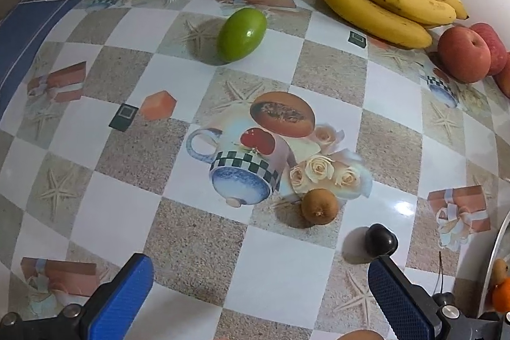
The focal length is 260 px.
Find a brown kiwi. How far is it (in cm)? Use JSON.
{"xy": [319, 206], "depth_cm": 16.7}
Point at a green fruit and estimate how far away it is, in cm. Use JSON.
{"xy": [241, 34], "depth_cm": 19.1}
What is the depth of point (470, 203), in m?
0.198
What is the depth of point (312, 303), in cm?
16.9
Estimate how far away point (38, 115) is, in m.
0.192
